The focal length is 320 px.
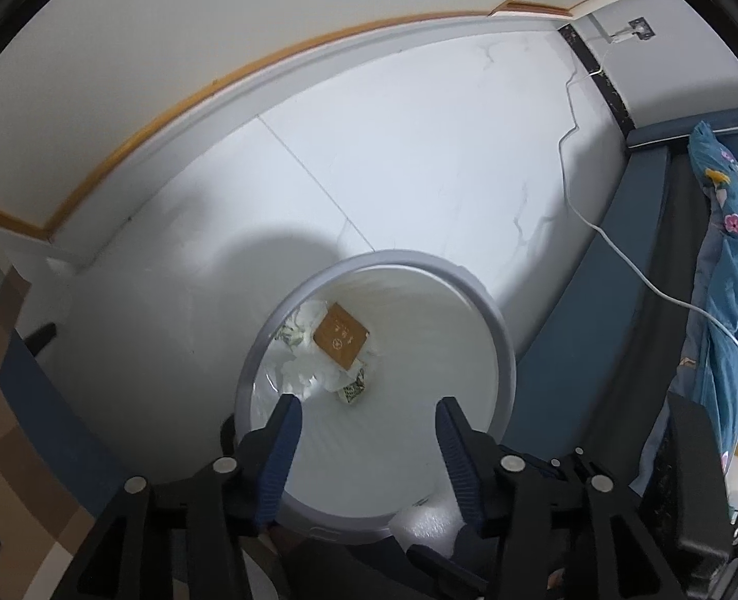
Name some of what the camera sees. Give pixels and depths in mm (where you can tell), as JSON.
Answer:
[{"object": "blue flowered cloth", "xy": [727, 264]}, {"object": "white round trash bin", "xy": [501, 336], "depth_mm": 219}, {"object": "white cable", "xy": [635, 269]}, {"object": "wall socket", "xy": [637, 27]}, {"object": "brown card", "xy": [341, 334], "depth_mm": 375}]

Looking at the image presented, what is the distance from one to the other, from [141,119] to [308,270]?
0.897 ft

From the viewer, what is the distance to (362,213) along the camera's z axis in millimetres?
433

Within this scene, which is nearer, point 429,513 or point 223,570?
point 223,570

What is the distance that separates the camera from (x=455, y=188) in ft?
1.622

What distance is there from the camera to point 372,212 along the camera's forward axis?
1.439 feet

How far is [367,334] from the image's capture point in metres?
0.379

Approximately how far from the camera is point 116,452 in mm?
285

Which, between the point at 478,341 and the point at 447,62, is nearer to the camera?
the point at 478,341

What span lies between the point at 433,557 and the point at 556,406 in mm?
301

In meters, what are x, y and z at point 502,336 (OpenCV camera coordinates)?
(0.098, 0.025, 0.218)

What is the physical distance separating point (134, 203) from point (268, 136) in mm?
198

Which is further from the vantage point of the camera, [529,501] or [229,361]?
[229,361]

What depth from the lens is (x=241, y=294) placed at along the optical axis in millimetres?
369

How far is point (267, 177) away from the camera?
1.254ft

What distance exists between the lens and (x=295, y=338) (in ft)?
1.168

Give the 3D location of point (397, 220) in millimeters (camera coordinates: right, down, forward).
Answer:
(41, -116, 454)

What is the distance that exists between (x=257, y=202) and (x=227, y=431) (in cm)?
29.3
